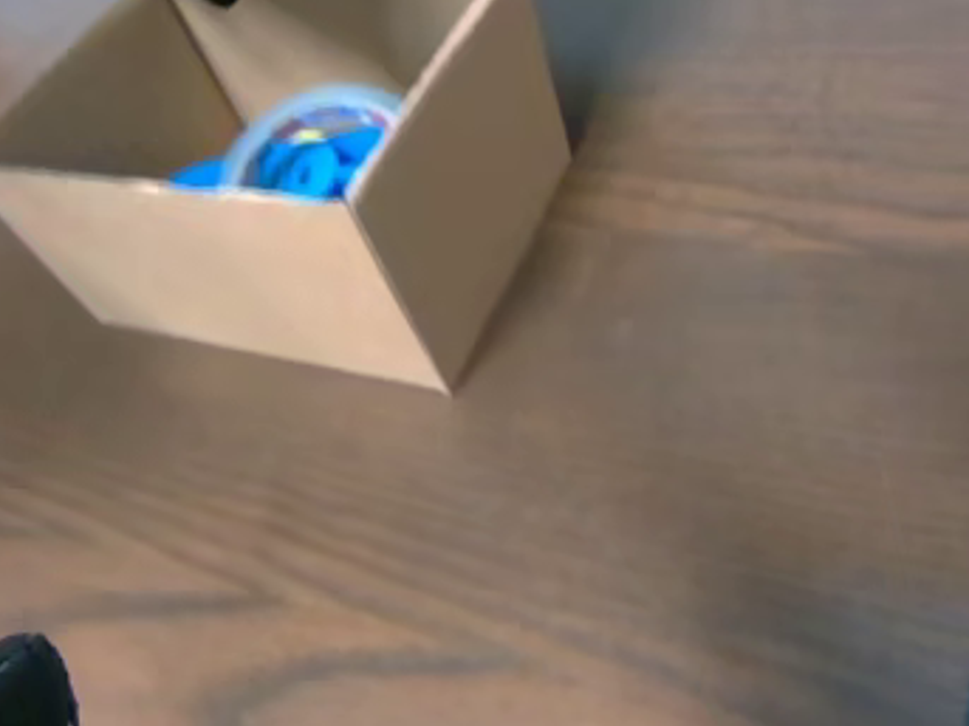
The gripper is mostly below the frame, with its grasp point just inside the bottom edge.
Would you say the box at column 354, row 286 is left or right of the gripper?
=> left
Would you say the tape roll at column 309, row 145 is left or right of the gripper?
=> left
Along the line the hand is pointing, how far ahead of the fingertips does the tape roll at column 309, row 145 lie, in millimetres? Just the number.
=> 309
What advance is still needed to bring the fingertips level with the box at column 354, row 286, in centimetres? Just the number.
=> 22.1
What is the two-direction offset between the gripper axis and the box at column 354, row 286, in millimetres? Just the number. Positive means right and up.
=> [-54, -31]
